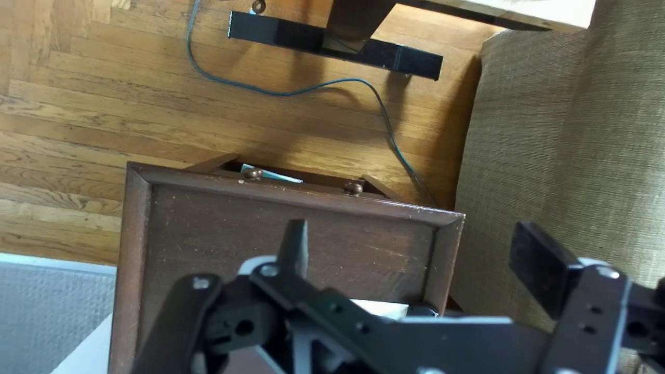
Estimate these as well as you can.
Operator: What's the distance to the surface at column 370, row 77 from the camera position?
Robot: approximately 4.1 feet
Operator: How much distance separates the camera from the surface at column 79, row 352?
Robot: approximately 2.4 feet
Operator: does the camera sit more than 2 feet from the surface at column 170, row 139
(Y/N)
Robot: Y
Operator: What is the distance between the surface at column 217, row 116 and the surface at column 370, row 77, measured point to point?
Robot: approximately 1.7 feet
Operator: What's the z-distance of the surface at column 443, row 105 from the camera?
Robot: approximately 4.2 feet
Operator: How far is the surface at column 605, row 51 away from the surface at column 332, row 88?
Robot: approximately 2.4 feet
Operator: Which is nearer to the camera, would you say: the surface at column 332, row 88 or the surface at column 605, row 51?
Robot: the surface at column 605, row 51
